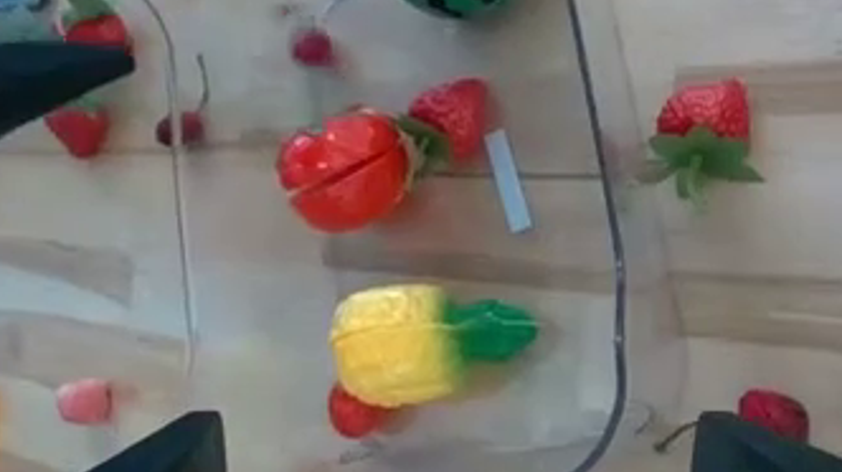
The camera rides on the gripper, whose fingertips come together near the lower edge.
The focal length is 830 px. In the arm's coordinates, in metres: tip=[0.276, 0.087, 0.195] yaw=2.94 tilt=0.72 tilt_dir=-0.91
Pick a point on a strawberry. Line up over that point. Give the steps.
Strawberry: at (455, 115)
Going straight down, the gripper lands at: (775, 402)
Gap right in the image ~ -0.111 m
Gap up in the image ~ 0.113 m
Image right, in the arm's axes = (cos(yaw), sin(yaw)) = (cos(2.94), sin(2.94)) = (-0.980, 0.200)
Image up, in the arm's axes = (-sin(yaw), cos(yaw)) = (-0.200, -0.980)
Move = gap right * image right + gap up * image up = -0.111 * (-0.980, 0.200) + 0.113 * (-0.200, -0.980) = (0.086, -0.133) m
New position = tip + move = (0.276, 0.087) + (0.086, -0.133) = (0.362, -0.046) m
Distance to move = sqrt(0.086**2 + (-0.133)**2) = 0.158 m
Lined up already (within 0.02 m)? 0.158 >= 0.02, so no
